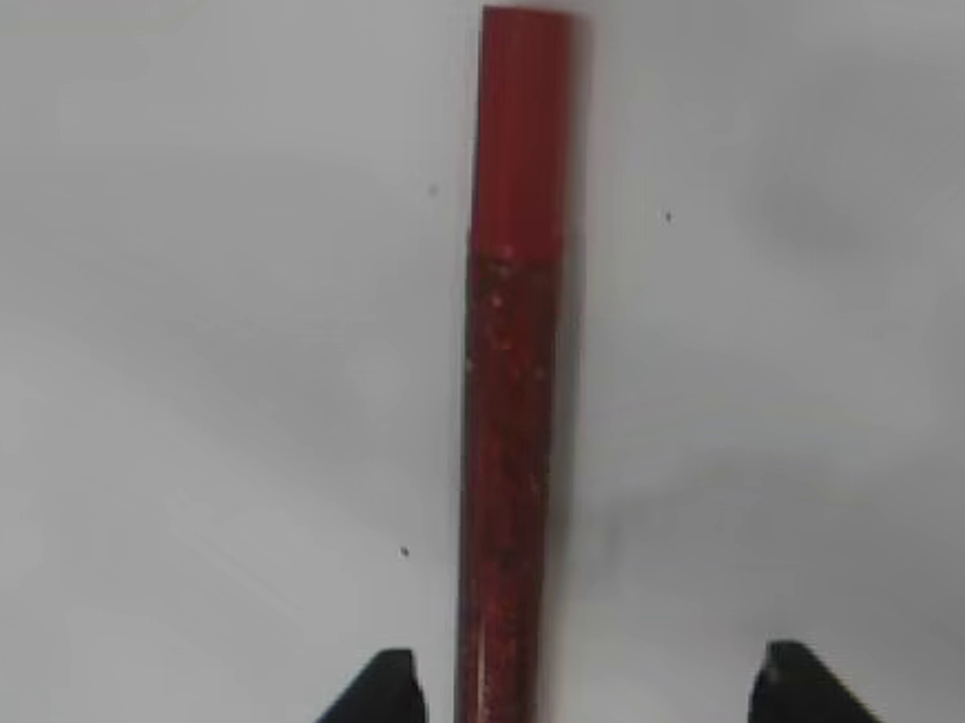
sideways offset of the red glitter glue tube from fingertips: Left 1.1 cm.
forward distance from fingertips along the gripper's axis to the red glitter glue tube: 5.1 cm.
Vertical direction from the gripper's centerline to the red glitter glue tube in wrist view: Up.
